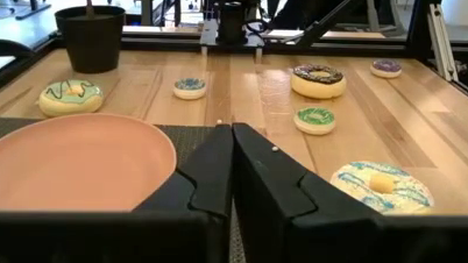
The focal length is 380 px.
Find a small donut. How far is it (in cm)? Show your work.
Pixel: (317, 83)
Endpoints: (291, 82), (345, 82)
Size in the image = 345 - 291 = 54 px
Actual size ≈ 7.7 cm
Depth = focal length * actual size / size in the image = 380 * 7.7 / 54 = 54.2 cm
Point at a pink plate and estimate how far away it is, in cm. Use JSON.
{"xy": [86, 162], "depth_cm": 39.2}
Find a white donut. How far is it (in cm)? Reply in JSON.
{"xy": [402, 197], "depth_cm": 30.9}
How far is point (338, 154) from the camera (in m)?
0.423
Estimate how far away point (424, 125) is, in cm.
48.6
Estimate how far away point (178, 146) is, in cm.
43.4
